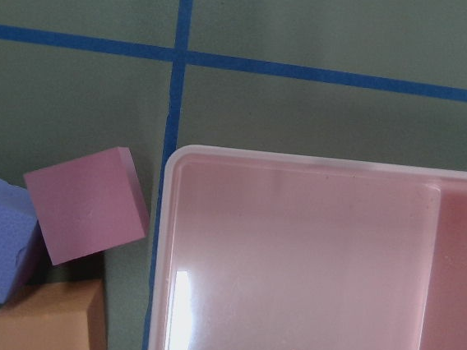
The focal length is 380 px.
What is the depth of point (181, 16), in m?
0.29
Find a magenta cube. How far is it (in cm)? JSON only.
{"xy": [88, 201], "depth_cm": 23.5}
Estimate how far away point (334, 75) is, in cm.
30.2
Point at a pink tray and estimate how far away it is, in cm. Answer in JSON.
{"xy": [304, 265], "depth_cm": 31.1}
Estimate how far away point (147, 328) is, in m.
0.30
